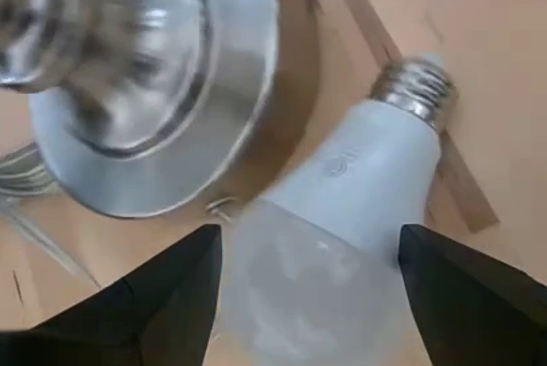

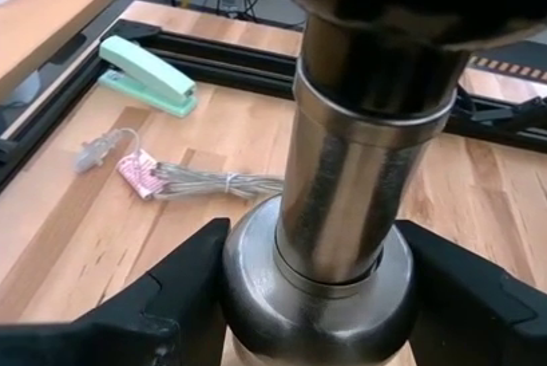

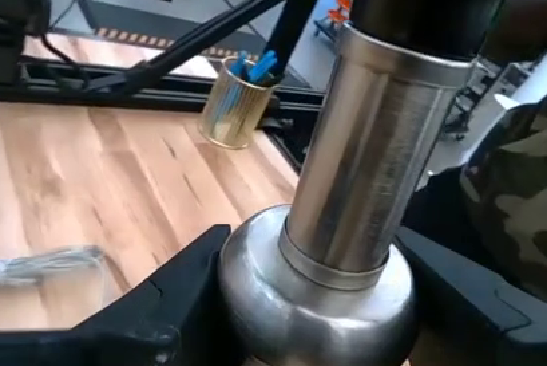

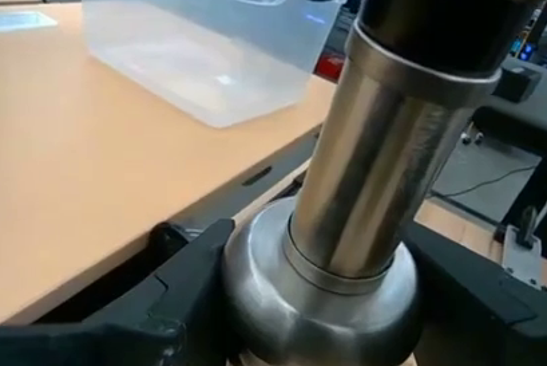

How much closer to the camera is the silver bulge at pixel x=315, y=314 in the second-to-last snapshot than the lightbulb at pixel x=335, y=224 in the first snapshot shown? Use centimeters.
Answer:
4.3 centimeters.
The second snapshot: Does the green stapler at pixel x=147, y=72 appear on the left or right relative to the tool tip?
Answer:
Left.
